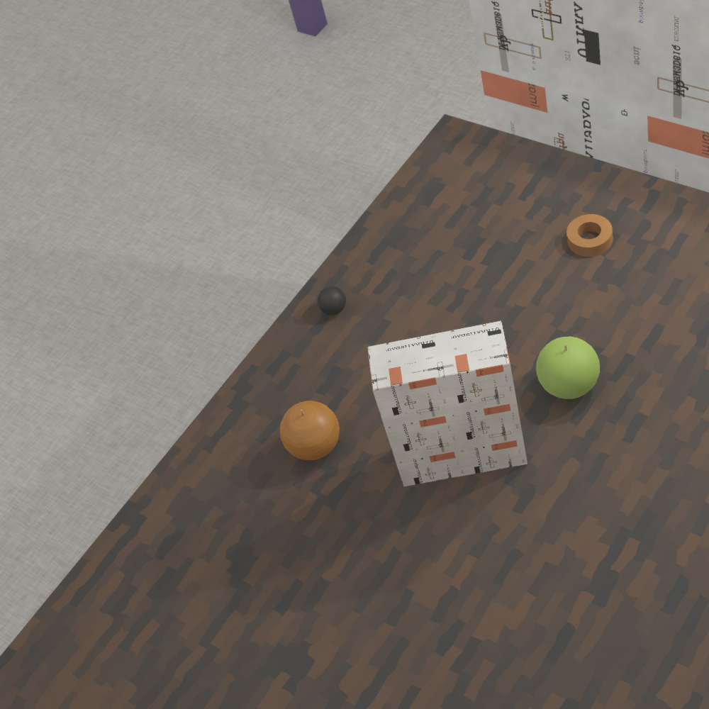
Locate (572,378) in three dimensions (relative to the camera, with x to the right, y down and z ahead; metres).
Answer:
(0.265, 0.030, 1.526)

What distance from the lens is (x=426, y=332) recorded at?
5.540ft

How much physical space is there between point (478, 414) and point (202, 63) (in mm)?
2079

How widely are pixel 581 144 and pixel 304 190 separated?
3.318 feet

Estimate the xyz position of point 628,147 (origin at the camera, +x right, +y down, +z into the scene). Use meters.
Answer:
(0.427, -0.322, 1.953)

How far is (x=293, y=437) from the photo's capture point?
155.4cm

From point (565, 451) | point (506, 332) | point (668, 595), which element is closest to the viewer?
point (668, 595)

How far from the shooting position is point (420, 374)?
1388mm

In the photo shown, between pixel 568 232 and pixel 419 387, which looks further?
pixel 568 232

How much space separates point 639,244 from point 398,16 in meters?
1.700

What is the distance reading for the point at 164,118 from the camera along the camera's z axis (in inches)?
124.57

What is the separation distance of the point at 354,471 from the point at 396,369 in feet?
0.737

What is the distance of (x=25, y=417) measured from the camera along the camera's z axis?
264.5 cm

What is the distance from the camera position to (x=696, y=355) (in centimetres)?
157.8

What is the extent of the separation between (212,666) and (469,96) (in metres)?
1.870

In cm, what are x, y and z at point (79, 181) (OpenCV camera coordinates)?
(-67.5, -42.6, 308.0)

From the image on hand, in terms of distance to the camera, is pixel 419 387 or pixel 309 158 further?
pixel 309 158

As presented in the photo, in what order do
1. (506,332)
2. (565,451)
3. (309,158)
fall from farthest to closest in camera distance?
(309,158), (506,332), (565,451)

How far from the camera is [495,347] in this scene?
1389 mm

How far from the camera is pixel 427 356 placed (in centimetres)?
140.1

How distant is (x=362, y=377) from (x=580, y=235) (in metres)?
0.367

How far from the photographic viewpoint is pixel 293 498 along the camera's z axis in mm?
1569
